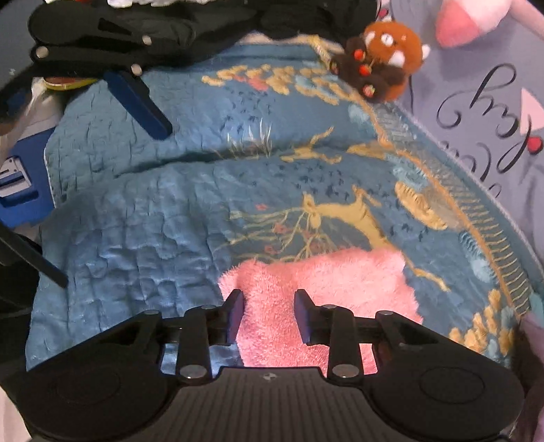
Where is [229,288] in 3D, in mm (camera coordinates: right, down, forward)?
(-28, 44, 164)

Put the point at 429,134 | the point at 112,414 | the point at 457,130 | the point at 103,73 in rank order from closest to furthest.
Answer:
the point at 112,414, the point at 103,73, the point at 457,130, the point at 429,134

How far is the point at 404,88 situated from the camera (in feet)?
1.614

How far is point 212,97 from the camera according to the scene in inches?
14.39

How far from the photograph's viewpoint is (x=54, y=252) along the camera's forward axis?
175 millimetres

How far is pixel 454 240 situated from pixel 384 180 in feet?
0.419

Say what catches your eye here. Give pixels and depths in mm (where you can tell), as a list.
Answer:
- blue quilted bedspread (148, 219): 217 mm
- blue box (16, 180)
- brown plush toy (381, 63): 451 mm
- fluffy pink towel (325, 281): 188 mm

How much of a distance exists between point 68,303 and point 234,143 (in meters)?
0.292

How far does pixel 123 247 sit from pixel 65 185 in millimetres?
201

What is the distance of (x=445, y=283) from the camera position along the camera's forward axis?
0.233 meters

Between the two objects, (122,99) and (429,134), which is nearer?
(122,99)

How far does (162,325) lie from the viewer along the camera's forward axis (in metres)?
0.084

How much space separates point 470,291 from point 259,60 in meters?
0.576

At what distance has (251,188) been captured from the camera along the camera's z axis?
0.867ft

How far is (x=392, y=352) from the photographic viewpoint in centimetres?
5.9

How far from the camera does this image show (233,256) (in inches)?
8.09

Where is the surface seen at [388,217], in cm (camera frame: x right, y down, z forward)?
(13.4, -0.5, 27.7)

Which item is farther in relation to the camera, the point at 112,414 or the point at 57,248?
the point at 57,248
